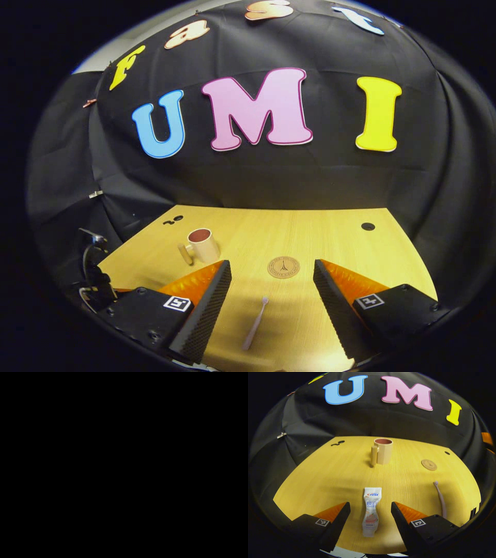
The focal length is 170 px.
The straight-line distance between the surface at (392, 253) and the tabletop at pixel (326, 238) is twenty-four centimetres.
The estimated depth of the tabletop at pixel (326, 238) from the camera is forty-seven centimetres.
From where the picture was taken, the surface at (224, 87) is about forty-eight centimetres away.
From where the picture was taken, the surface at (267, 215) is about sixty-seven centimetres away.
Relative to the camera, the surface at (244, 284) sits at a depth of thirty-five centimetres.
